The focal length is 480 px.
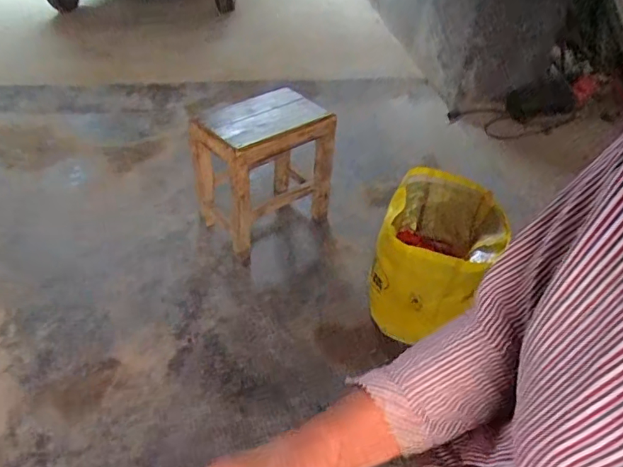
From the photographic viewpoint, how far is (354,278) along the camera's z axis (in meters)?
1.125

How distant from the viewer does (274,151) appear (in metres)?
0.996

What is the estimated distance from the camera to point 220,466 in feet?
1.188

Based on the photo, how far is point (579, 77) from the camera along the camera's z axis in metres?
1.582

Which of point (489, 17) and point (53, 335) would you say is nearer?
point (53, 335)

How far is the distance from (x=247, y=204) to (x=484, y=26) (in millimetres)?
963

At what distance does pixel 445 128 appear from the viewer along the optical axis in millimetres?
1557

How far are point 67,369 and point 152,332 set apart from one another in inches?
6.33

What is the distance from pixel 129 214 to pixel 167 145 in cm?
40.6

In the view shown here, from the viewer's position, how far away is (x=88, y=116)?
1.523 metres

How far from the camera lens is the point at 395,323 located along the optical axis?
0.917 meters

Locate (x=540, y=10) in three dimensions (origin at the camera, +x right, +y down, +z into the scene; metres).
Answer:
(0.682, -0.668, 1.490)

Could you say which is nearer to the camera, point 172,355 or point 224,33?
point 172,355

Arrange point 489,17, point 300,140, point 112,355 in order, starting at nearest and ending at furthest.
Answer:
1. point 112,355
2. point 300,140
3. point 489,17

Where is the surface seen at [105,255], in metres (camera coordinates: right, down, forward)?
(-0.461, 0.050, 1.036)

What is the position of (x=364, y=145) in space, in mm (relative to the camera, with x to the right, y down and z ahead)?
(162, -276, 1505)

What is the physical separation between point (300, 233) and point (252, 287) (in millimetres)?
183

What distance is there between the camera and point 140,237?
3.597ft

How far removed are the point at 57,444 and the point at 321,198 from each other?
747 millimetres

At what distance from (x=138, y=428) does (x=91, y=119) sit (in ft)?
3.600

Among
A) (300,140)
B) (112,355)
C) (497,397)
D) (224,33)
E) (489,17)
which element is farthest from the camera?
(224,33)

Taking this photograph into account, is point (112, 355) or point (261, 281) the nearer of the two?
point (112, 355)

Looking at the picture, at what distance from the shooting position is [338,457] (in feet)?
1.227
